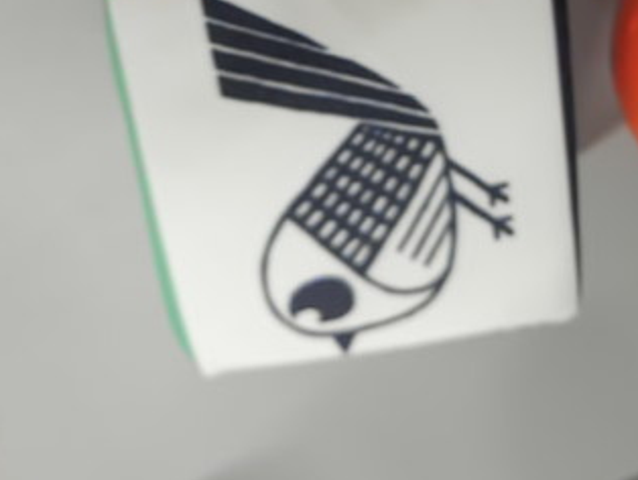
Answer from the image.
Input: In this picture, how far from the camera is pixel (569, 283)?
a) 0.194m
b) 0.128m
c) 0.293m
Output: a
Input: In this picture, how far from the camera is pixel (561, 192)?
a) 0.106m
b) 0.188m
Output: b
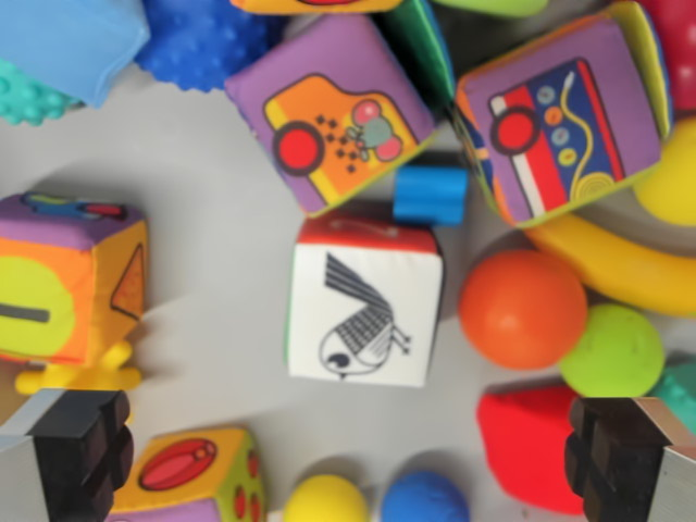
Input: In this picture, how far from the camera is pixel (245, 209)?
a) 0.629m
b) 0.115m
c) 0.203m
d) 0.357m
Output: d
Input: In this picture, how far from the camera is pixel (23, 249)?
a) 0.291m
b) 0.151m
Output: a
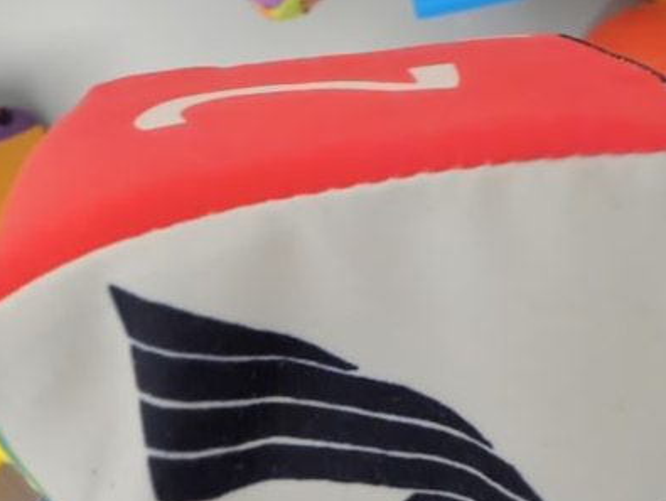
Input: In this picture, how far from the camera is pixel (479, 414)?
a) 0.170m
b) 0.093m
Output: b
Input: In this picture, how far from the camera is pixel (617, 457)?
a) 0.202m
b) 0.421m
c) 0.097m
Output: c
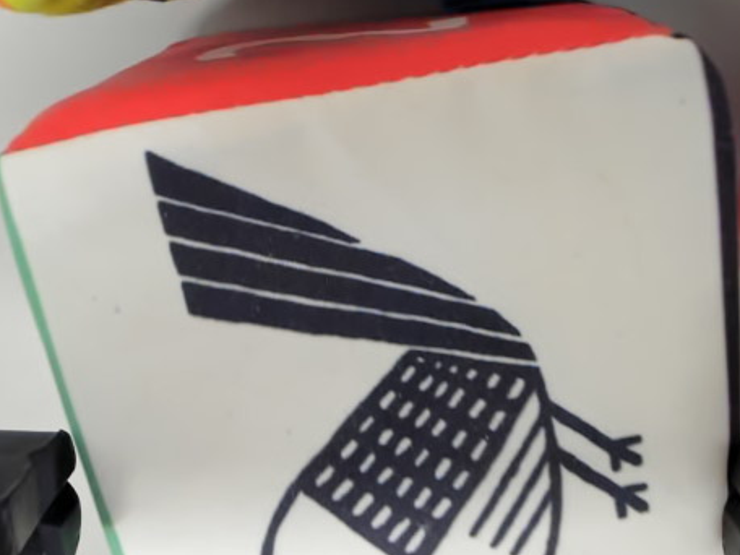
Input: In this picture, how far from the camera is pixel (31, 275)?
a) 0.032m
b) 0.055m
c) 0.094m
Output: c
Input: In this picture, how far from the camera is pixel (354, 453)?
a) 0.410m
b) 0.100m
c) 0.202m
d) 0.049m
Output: b
